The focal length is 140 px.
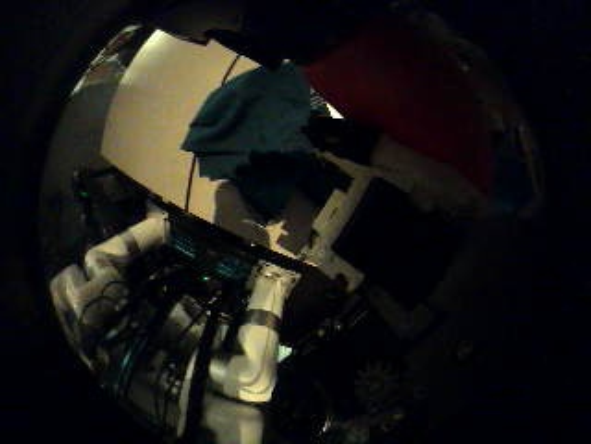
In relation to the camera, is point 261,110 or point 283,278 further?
point 283,278

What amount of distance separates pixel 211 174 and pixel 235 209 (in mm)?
93

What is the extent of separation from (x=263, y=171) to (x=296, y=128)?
8.9cm

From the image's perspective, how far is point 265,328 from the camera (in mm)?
264

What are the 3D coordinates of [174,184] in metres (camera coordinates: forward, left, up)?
(0.284, 0.306, 0.089)

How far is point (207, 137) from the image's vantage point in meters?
0.189

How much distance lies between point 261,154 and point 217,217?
0.189 meters

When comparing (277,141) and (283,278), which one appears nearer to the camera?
(277,141)

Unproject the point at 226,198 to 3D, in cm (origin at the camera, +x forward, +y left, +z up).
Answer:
(29.3, 15.0, 4.5)

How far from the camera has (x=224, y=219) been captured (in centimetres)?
31.0

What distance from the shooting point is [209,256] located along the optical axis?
413mm

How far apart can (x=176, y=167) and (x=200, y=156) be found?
11.6 centimetres

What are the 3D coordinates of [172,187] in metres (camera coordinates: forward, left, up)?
(0.288, 0.315, 0.081)

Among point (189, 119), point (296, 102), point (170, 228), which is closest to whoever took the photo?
point (296, 102)

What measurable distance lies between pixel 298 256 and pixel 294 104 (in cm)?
30.3

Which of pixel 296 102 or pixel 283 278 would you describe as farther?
pixel 283 278

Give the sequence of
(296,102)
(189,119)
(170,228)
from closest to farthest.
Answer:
(296,102) < (189,119) < (170,228)

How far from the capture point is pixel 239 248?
39.5 cm

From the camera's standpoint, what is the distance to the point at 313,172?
24.2 cm

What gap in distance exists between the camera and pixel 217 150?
0.693 feet

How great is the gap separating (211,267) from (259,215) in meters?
0.327

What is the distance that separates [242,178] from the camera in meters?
0.237

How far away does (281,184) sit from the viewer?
22.8 centimetres
